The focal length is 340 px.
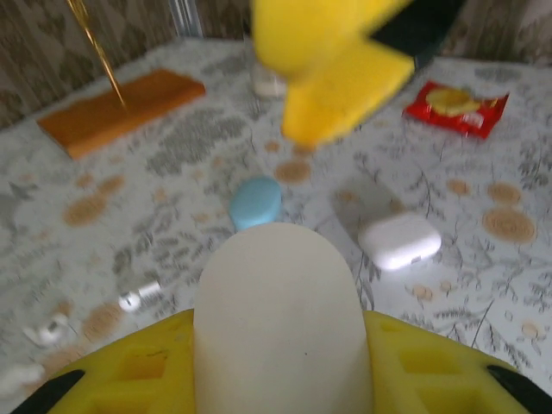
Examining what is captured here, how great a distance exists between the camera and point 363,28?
0.09 meters

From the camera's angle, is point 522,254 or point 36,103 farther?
point 36,103

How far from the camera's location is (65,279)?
28.4cm

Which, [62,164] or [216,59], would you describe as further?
[216,59]

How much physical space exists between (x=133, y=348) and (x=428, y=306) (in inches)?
8.61

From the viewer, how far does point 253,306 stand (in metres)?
0.08

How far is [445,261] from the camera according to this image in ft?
0.85

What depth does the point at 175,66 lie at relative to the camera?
0.61m

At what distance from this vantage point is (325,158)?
1.215 ft

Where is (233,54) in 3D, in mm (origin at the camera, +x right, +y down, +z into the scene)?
(-86, -288, 630)

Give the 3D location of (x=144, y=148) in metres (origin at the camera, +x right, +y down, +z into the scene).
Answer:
(-0.169, -0.074, 0.421)

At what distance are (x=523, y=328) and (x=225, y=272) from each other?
23.0cm

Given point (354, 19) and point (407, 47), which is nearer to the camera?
point (354, 19)

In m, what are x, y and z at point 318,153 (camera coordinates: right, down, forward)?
(0.045, -0.060, 0.378)

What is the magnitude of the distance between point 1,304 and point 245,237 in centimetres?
29.6

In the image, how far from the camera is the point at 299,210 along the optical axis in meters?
0.32

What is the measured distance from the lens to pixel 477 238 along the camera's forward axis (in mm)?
274

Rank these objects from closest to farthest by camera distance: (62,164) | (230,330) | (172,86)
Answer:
(230,330) → (62,164) → (172,86)

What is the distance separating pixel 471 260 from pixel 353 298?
225 millimetres

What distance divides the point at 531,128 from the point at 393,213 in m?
0.22

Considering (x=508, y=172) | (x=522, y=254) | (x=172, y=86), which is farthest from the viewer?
(x=172, y=86)

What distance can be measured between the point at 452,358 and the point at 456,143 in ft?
1.17

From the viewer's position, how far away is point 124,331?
0.801ft
